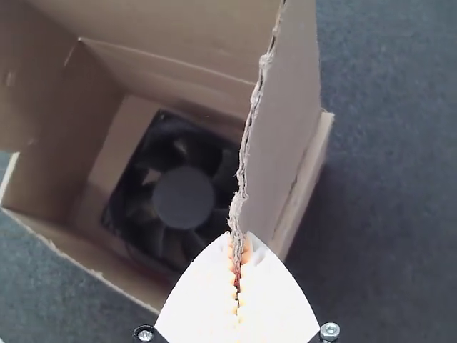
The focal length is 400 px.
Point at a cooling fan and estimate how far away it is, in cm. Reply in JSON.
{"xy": [182, 201], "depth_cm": 25.1}
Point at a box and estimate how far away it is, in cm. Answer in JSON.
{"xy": [43, 107], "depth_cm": 22.7}
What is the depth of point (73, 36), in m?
0.222
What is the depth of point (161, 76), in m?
0.243
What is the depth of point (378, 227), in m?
0.258
